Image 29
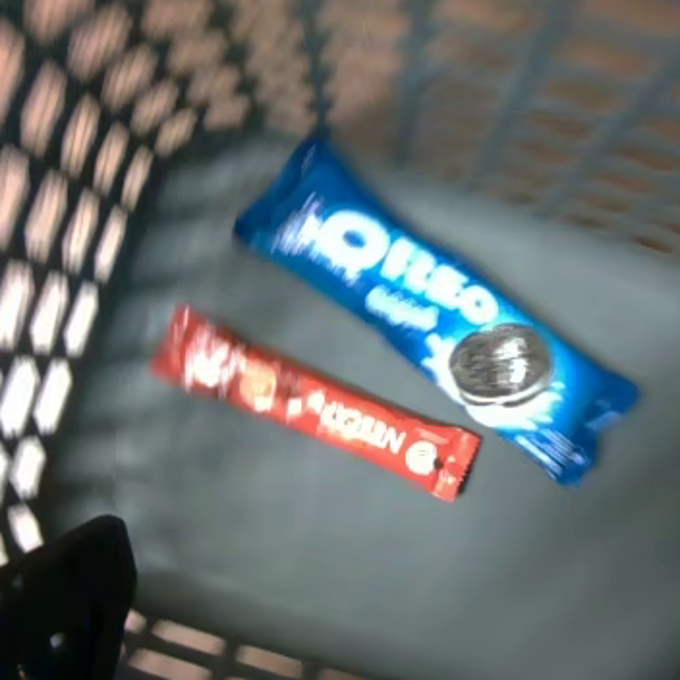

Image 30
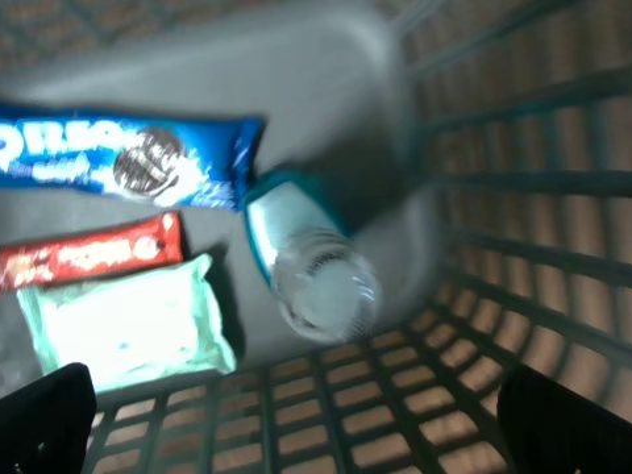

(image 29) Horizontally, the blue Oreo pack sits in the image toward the right.
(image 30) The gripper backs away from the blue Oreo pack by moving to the right.
